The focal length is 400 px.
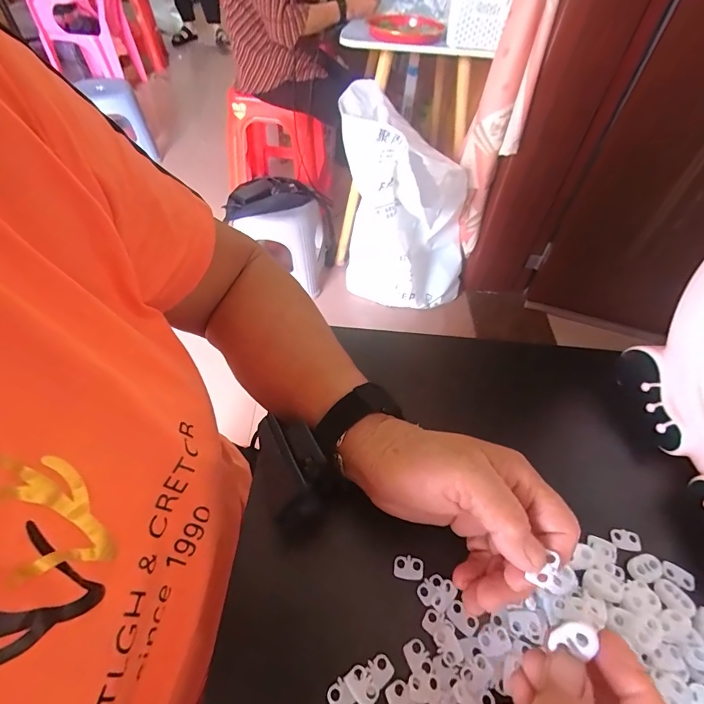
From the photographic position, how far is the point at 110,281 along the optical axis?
0.219 m

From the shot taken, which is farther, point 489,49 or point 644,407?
point 489,49

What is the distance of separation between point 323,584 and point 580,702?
45.0 cm

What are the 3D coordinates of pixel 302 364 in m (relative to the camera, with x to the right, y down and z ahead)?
(-0.034, 0.009, 0.279)

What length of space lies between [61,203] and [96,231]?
18 millimetres

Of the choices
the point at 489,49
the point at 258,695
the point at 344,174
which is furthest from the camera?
the point at 344,174

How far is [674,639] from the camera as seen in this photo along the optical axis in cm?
23.2

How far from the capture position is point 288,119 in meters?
1.405

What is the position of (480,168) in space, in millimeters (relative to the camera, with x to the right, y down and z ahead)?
(385, -548, 1194)

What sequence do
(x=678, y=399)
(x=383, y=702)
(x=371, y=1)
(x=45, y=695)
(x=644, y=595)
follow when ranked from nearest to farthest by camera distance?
(x=45, y=695)
(x=383, y=702)
(x=644, y=595)
(x=678, y=399)
(x=371, y=1)

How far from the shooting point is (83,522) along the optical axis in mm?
178

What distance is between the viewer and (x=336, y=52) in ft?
5.042

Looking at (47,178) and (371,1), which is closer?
(47,178)

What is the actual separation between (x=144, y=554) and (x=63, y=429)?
75 millimetres

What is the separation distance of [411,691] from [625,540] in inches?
6.87

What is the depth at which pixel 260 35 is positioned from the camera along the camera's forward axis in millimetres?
1174

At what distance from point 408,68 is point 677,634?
88.52 inches

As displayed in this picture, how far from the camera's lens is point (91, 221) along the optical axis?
199 millimetres

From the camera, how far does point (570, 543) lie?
198mm

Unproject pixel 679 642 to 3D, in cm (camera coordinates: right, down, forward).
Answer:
(19.0, 16.8, 23.2)

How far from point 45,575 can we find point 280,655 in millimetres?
453

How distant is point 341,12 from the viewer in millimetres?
1184
